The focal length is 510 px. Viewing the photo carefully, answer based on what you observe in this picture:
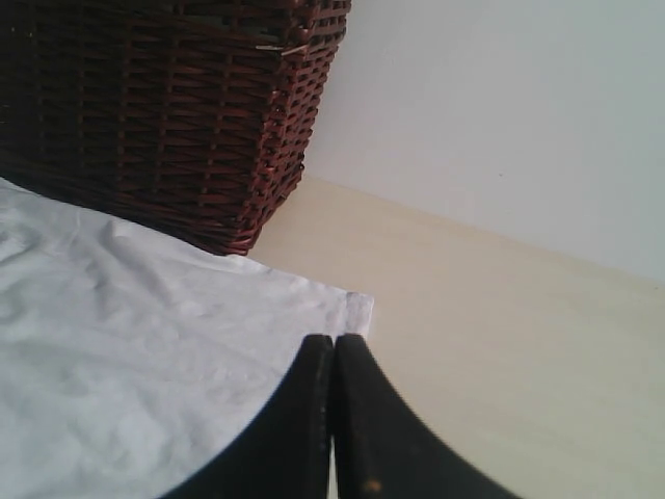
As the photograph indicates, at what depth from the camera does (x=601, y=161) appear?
1.976 feet

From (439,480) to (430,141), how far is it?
599 millimetres

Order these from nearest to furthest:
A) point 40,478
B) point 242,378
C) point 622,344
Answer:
point 40,478 → point 242,378 → point 622,344

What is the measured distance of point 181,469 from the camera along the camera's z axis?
0.290 meters

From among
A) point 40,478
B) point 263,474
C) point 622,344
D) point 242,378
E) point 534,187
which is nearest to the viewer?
point 263,474

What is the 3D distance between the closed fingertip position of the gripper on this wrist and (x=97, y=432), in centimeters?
23.4

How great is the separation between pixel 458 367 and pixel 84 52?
0.391 meters

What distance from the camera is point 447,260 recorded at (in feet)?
1.900

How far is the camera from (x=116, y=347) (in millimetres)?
349

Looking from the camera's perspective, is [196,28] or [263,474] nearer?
[263,474]

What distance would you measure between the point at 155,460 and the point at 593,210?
22.17 inches

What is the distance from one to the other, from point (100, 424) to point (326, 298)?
21.2 cm

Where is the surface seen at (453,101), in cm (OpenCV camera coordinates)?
(14.5, -15.1, 60.6)

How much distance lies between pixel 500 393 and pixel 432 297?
0.391 feet

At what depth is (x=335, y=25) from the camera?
0.480 metres

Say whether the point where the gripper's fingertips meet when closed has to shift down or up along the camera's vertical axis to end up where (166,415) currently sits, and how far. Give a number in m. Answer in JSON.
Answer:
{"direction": "down", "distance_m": 0.082}

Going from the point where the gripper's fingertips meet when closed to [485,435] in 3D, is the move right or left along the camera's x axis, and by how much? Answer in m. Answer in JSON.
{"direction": "right", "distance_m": 0.111}

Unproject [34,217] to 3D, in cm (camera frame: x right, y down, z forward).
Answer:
(-25.2, -1.0, 44.0)

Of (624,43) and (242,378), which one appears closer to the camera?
(242,378)

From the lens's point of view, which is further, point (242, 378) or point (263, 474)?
point (242, 378)

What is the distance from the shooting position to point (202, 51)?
385mm

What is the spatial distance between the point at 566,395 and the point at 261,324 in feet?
0.851

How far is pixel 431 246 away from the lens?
23.61 inches

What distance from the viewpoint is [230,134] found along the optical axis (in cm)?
42.1

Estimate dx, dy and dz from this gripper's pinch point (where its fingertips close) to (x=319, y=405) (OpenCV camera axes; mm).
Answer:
(-1, -3, -35)

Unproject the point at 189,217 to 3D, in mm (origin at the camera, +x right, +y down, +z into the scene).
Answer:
(-129, -10, 467)

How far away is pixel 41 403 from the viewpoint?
29.9 centimetres
